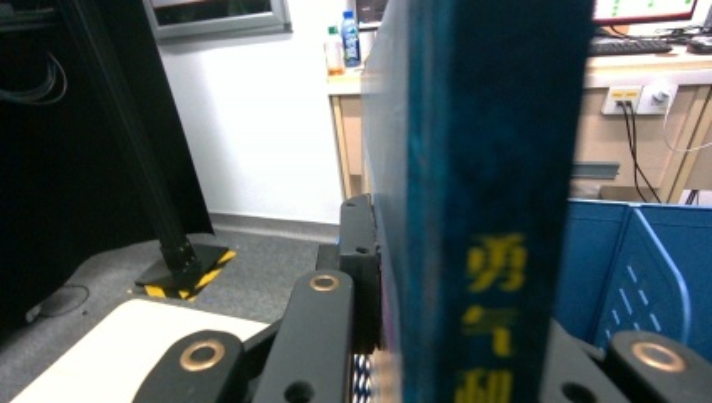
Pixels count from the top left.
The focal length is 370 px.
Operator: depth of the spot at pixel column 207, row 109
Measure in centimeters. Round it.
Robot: 159 centimeters
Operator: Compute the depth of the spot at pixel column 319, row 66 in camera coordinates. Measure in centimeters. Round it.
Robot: 136 centimeters
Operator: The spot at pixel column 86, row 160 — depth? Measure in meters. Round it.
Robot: 1.38 meters
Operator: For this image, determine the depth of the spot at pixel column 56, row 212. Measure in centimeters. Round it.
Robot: 138 centimeters
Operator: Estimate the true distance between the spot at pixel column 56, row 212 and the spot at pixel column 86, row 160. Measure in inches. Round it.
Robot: 9 inches
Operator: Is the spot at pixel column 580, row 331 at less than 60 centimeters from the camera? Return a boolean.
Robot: true
